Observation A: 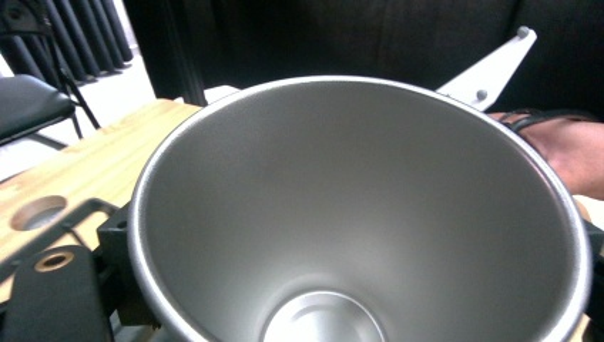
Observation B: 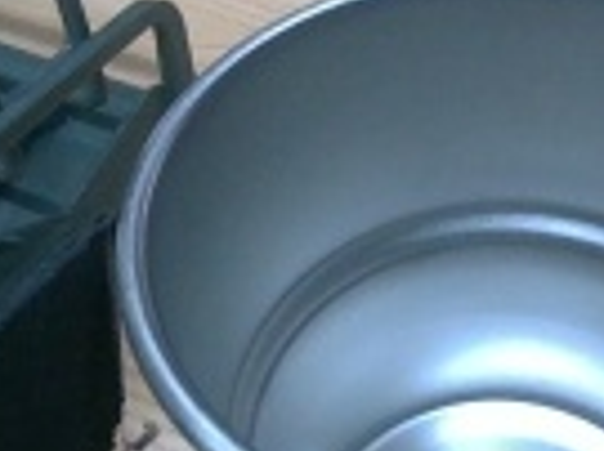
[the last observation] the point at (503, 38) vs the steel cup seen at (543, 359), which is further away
The steel cup seen at (543, 359).
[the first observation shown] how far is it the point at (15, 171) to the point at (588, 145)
It's about 5.9 ft.
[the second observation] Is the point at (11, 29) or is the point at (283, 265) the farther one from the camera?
I think the point at (11, 29).
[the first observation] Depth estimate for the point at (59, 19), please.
The point at (59, 19) sits about 5.4 ft away.
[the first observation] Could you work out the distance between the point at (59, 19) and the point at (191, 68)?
approx 3.2 ft
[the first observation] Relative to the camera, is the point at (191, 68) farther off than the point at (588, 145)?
yes
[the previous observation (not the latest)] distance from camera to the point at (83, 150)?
Estimated at 1.3 ft.
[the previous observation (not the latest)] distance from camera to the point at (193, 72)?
4.4 ft.
